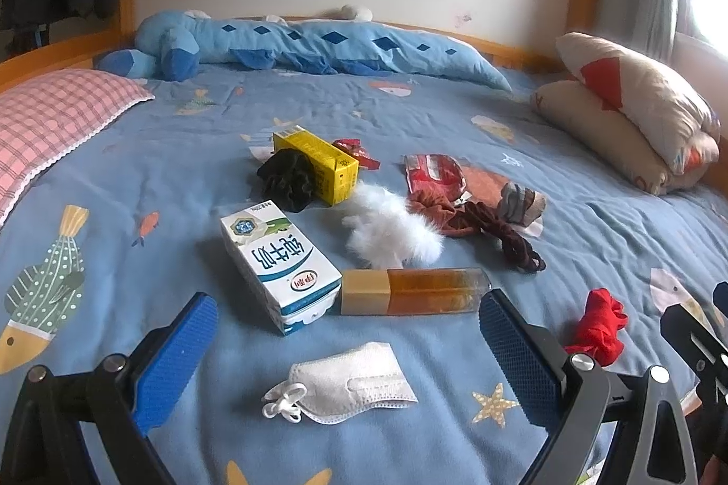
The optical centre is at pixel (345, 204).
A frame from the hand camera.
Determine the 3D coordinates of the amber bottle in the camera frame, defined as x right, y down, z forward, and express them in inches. (1.9, 2.8, 9.2)
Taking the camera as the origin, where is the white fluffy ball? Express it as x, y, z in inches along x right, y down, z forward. (1.4, 1.0, 10.9)
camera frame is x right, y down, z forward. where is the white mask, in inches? (0.0, 4.0, 6.5)
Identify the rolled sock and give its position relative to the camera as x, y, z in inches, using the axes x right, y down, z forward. (8.2, 0.1, 13.9)
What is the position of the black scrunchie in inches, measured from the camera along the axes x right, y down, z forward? (-2.7, -1.0, 14.2)
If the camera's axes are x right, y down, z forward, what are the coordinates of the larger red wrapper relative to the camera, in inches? (4.7, -1.7, 17.8)
